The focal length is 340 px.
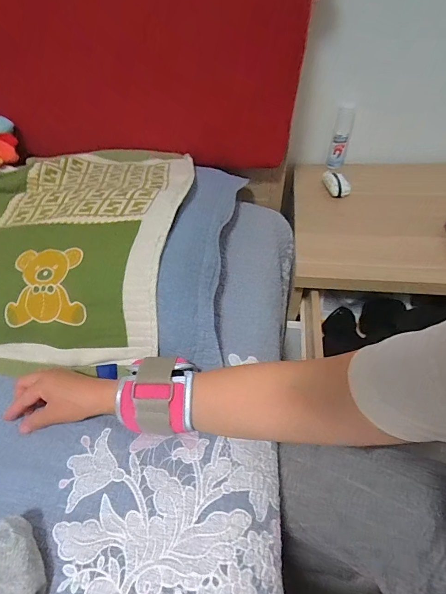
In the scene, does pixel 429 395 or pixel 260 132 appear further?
pixel 260 132

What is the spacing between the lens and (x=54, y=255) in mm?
445

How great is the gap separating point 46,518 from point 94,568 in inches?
2.92

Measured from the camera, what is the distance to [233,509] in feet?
1.058

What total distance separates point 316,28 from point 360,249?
39.8cm

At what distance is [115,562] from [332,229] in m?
0.631

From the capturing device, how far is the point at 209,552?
29.1 cm

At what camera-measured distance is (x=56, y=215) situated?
0.501 m

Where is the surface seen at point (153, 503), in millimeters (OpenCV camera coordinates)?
(-73, 216, 320)

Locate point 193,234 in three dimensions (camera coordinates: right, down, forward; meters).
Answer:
(-0.046, -0.078, 0.496)

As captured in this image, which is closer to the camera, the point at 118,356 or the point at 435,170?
the point at 118,356

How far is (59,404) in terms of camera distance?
0.366 meters

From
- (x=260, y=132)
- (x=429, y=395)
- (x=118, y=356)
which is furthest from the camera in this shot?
(x=260, y=132)

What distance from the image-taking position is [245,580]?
0.283m

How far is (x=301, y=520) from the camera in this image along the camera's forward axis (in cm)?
40.2

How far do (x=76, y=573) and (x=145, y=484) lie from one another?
0.099 m

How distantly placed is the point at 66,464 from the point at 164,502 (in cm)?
12.1

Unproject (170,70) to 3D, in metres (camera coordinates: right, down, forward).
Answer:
(-0.114, -0.436, 0.762)

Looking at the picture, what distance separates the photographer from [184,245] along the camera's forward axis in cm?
47.4

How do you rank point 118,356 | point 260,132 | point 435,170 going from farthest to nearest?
point 260,132 > point 435,170 > point 118,356

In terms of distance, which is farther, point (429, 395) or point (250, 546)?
point (250, 546)

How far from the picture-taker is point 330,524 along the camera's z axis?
39.7 cm

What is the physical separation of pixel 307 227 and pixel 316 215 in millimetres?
38
